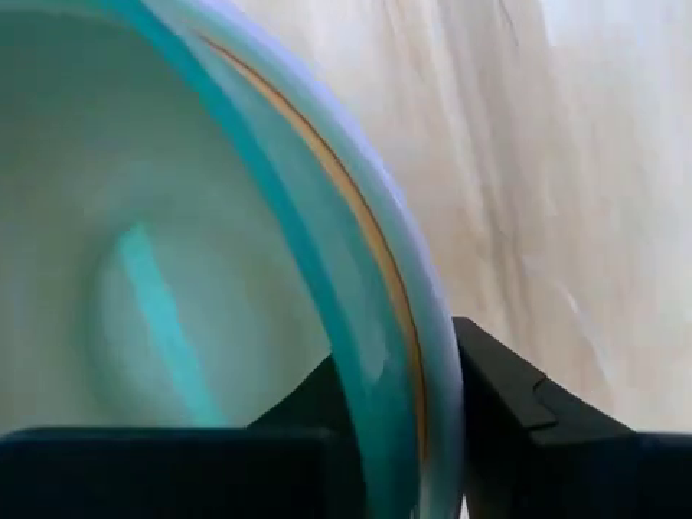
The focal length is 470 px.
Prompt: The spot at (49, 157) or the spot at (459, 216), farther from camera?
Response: The spot at (459, 216).

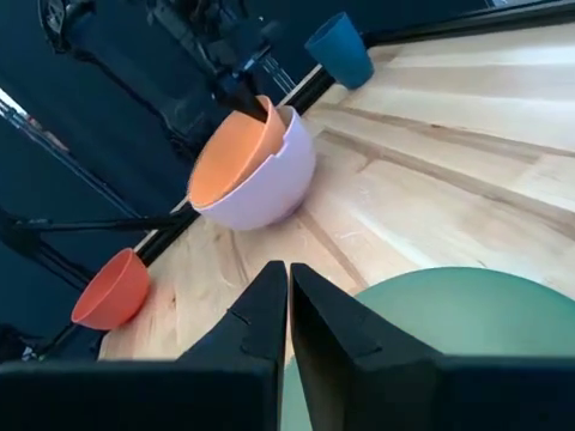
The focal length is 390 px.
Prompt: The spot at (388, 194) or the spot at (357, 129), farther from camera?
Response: The spot at (357, 129).

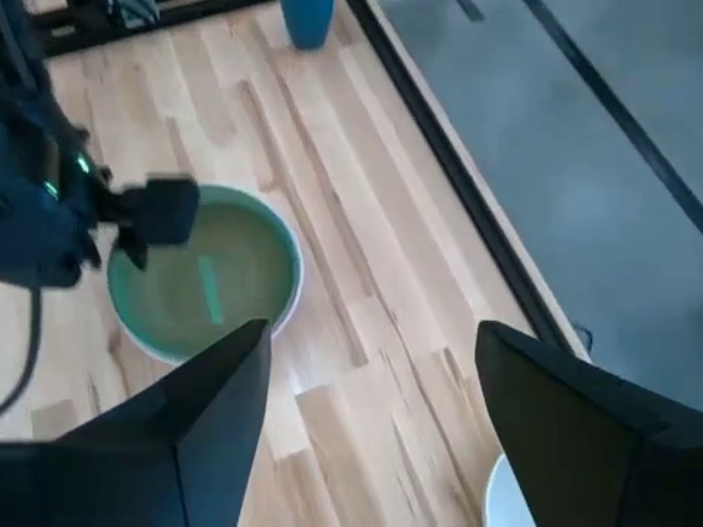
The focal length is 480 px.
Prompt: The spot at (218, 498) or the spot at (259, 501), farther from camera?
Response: The spot at (259, 501).

